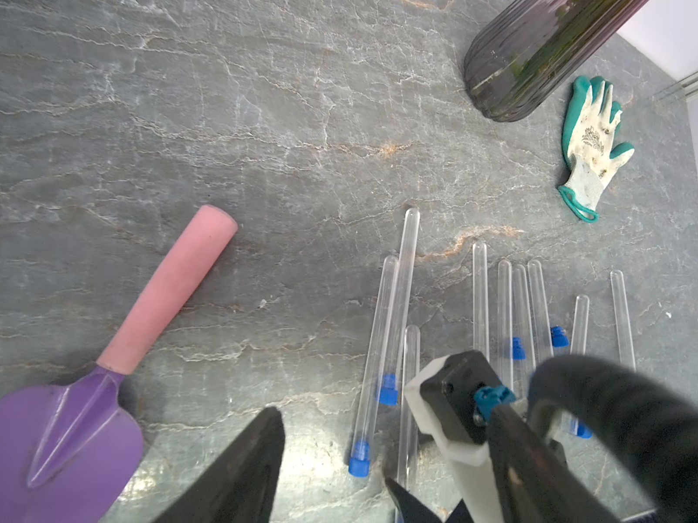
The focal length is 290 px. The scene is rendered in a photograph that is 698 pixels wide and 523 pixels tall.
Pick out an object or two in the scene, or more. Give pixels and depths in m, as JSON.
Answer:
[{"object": "pink handle", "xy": [161, 299], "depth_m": 0.184}]

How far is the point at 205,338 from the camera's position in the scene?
0.21 m

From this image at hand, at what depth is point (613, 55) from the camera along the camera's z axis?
1.498 ft

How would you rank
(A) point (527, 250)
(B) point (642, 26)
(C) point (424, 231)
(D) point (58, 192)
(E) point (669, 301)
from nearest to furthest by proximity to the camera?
(D) point (58, 192) < (C) point (424, 231) < (A) point (527, 250) < (E) point (669, 301) < (B) point (642, 26)

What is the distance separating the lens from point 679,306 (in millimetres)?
418

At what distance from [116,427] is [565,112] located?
55.5cm

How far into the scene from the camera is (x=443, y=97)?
309 millimetres

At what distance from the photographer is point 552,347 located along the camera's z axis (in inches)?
12.23

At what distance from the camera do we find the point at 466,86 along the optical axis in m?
0.32

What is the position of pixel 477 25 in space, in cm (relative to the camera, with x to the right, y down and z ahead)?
(16.0, -27.4, 34.4)

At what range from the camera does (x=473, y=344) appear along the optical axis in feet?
0.91

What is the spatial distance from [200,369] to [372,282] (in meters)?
0.14

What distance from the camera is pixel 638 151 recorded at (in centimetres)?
44.0

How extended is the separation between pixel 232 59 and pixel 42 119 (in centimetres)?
12.4

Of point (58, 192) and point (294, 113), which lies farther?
point (294, 113)

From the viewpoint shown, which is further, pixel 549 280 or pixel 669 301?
pixel 669 301

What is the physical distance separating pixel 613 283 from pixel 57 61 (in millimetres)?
584

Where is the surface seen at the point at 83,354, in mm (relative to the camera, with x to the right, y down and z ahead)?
(-152, 50, 188)
